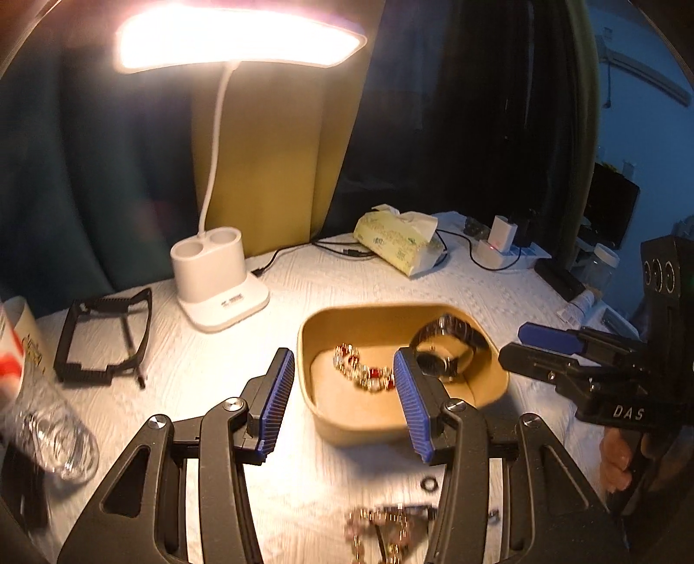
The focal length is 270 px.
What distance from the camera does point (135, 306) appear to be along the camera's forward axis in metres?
0.265

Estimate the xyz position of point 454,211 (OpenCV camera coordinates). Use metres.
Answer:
(0.297, -0.194, 0.661)

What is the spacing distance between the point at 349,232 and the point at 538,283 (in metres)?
0.379

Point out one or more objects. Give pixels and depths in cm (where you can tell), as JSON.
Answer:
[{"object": "golden tray", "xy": [360, 427], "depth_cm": 14.0}, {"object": "blurred gold chain", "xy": [382, 534]}, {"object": "small dark ring", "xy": [430, 485]}]

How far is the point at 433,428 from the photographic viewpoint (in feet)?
0.229

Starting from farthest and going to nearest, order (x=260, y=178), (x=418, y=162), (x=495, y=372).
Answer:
(x=418, y=162) > (x=260, y=178) > (x=495, y=372)

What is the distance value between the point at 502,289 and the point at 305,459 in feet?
1.233

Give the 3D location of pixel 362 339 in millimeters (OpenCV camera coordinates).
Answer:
(17, 53, 252)

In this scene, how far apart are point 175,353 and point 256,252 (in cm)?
20.7

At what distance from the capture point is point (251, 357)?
24.0cm

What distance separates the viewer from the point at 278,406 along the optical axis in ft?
0.287

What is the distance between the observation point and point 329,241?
449 mm

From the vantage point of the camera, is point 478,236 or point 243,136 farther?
point 478,236

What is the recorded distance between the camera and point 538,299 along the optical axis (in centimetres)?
36.3

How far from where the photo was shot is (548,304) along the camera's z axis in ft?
1.165

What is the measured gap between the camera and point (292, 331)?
0.908 feet

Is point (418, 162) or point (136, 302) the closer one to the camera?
point (136, 302)

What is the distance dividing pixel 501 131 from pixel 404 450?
107.6cm
